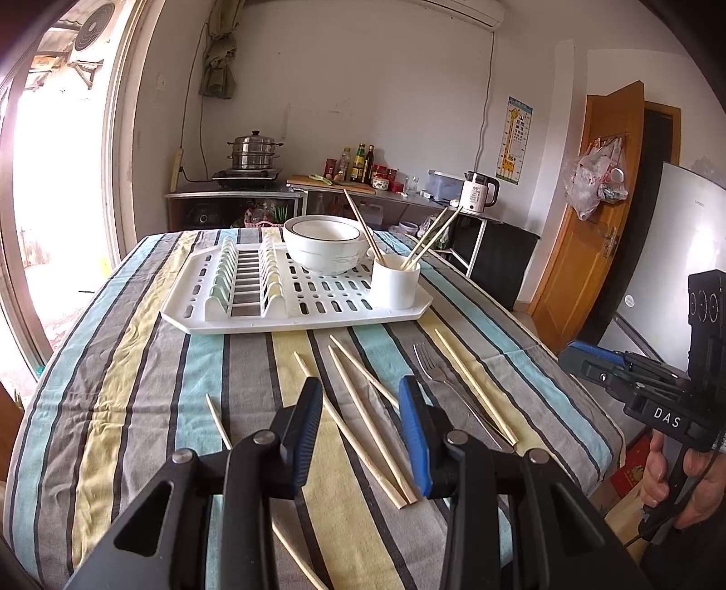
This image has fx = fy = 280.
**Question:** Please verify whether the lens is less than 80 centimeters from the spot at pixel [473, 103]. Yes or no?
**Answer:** no

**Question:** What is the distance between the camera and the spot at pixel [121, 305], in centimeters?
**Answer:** approximately 30.9 centimeters

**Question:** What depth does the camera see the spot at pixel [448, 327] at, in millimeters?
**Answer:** approximately 403 millimeters

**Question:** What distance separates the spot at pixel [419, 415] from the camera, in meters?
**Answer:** approximately 0.089 meters

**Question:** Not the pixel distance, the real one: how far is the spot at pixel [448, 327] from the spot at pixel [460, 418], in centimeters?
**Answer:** approximately 17.0 centimeters

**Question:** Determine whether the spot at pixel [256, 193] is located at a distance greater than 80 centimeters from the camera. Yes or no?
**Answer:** yes

